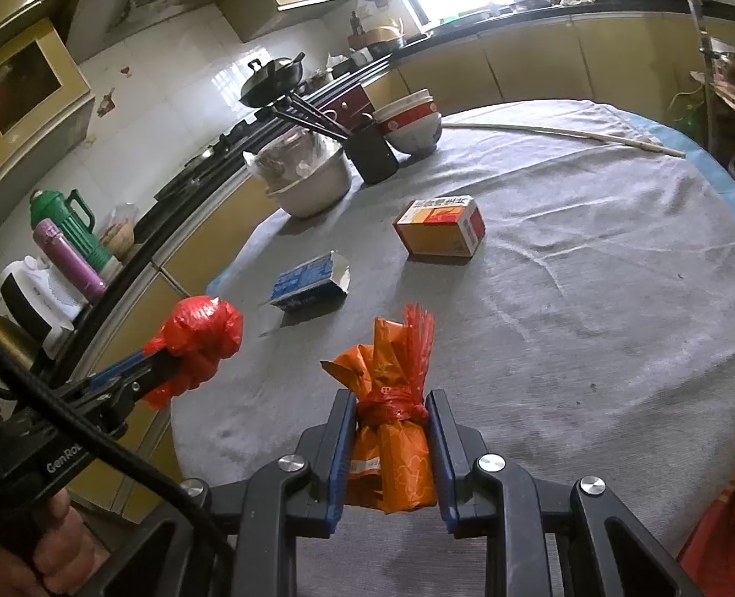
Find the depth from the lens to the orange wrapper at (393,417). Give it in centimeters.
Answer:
Approximately 10.1 cm.
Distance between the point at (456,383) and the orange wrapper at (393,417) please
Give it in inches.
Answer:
Close to 6.4 in.
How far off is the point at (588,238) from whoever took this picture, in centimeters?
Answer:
27.0 cm, roughly.
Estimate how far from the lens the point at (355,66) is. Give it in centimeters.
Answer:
About 158.3 cm.
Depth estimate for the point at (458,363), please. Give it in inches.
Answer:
It's 10.2 in away.
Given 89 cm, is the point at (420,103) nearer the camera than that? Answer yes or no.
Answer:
yes
